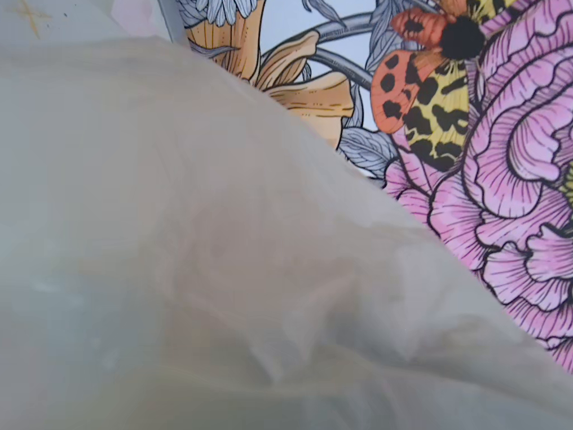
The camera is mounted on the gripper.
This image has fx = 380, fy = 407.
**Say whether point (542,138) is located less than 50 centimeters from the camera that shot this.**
yes

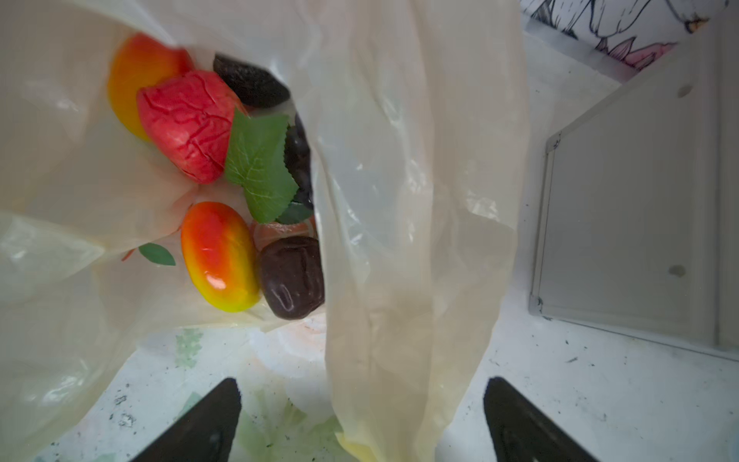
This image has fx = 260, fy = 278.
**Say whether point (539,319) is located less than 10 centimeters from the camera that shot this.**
no

